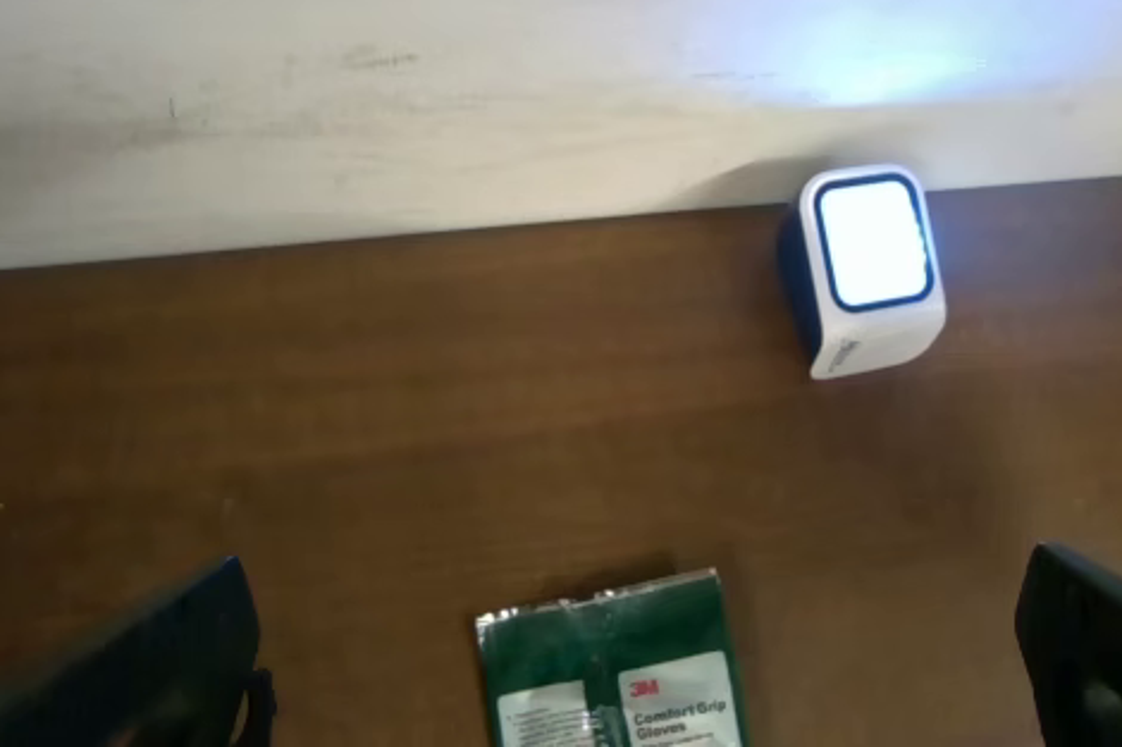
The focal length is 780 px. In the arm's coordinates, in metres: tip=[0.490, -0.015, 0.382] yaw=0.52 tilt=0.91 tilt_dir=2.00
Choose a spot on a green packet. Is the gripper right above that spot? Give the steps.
Green packet: pixel (609, 667)
Going straight down, the gripper lands at: (559, 669)
Gap right in the picture ≈ 0.028 m
Gap up in the picture ≈ 0.001 m
Picture right, in the arm's axes = (cos(yaw), sin(yaw)) = (cos(0.52), sin(0.52)) = (0.868, 0.497)
Picture up, in the arm's axes = (-sin(yaw), cos(yaw)) = (-0.497, 0.868)
Move = gap right × picture right + gap up × picture up = 0.028 × (0.868, 0.497) + 0.001 × (-0.497, 0.868) = (0.024, 0.015) m
New position = tip + move = (0.490, -0.015) + (0.024, 0.015) = (0.514, 0.000) m
Distance to move = √(0.024² + 0.015²) = 0.028 m
Lined up (within 0.02 m)? 0.028 ≥ 0.02, so no
